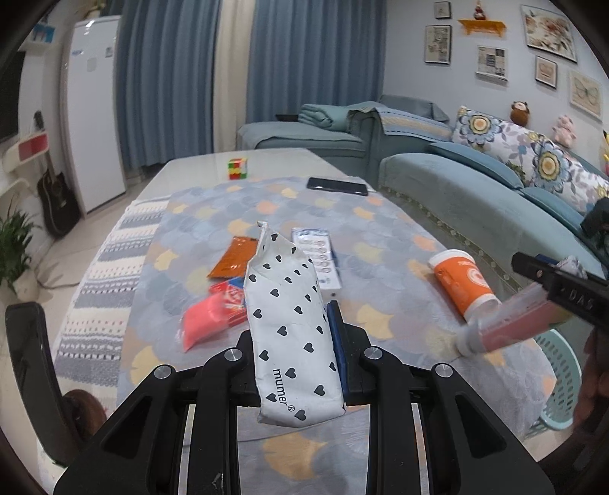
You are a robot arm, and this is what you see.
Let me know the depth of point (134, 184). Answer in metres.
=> 1.757 metres.
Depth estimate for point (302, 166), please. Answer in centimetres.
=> Point (302, 166) sits about 81.3 centimetres away.
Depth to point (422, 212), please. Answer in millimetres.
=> Maybe 1056 millimetres.
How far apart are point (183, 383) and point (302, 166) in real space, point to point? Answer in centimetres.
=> Roughly 83.0 centimetres in a straight line.
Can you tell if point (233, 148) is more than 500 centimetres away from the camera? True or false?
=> false
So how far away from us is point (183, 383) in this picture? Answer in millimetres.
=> I'd say 64 millimetres.
